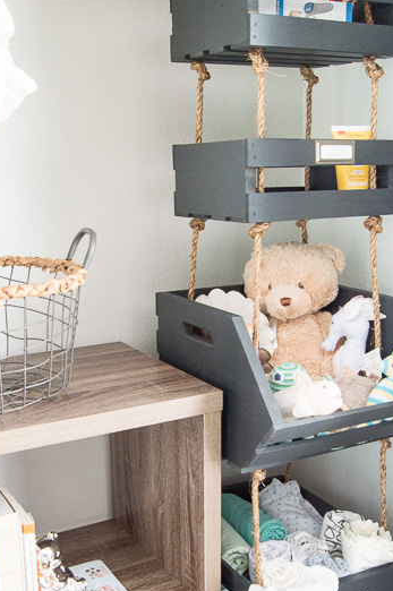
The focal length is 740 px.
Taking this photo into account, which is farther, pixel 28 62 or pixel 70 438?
pixel 28 62

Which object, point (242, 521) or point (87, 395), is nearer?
point (87, 395)

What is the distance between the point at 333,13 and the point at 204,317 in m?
0.56

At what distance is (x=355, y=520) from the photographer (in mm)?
1442

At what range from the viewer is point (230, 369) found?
4.12 ft

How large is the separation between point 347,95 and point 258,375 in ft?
2.49

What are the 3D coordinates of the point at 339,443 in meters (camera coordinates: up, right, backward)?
(-0.26, 0.25, -1.29)

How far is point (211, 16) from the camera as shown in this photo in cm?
127

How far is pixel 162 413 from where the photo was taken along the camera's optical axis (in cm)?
121

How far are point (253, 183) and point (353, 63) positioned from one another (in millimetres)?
578

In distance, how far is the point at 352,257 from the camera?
1676mm

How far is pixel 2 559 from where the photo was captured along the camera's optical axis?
1166 mm

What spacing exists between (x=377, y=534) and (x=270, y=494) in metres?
0.26

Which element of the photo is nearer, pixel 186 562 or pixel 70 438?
pixel 70 438

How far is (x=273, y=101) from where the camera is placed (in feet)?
5.82

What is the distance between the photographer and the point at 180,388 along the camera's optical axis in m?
1.27

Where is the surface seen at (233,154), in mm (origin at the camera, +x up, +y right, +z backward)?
(228, 61, -1229)

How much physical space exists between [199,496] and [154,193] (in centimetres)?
67

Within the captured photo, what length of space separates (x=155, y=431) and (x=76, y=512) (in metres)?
0.34

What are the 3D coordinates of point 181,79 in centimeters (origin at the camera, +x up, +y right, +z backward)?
(46, -3, -163)

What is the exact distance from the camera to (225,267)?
176cm
